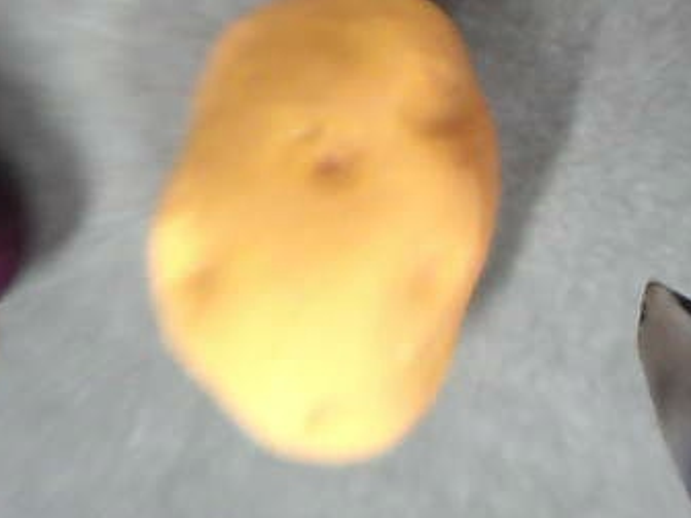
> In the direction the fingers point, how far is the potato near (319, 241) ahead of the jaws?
Looks like 0.021 metres.
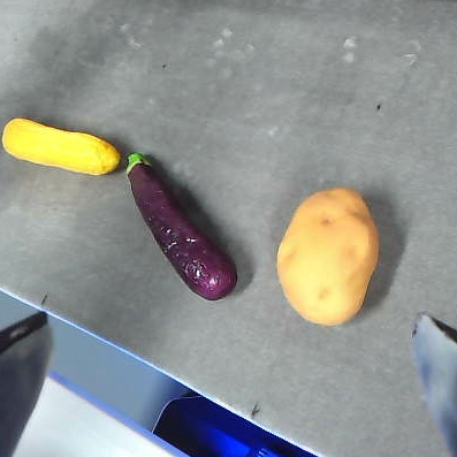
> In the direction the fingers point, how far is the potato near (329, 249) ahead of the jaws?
Looks like 0.181 metres.
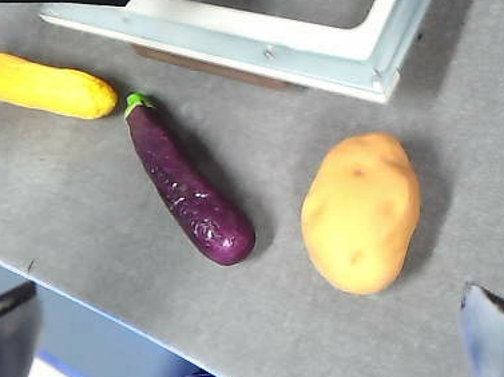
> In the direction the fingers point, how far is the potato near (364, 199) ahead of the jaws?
Looks like 0.180 metres.
